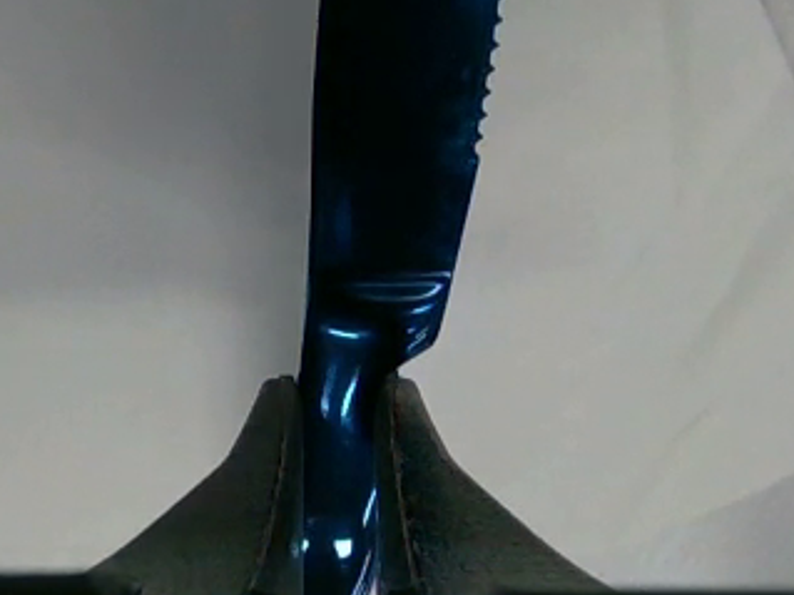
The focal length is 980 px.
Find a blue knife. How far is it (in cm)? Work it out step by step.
Pixel: (414, 46)
Edges: (312, 166), (474, 178)
Apparent size = √((474 − 312)² + (178 − 166)²) = 162 px
True size ≈ 1.9 cm
Distance = focal length × true size / apparent size = 980 × 1.9 / 162 = 11.5 cm
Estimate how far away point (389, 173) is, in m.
0.117
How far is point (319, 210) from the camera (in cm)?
12.1
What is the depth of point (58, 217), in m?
0.167
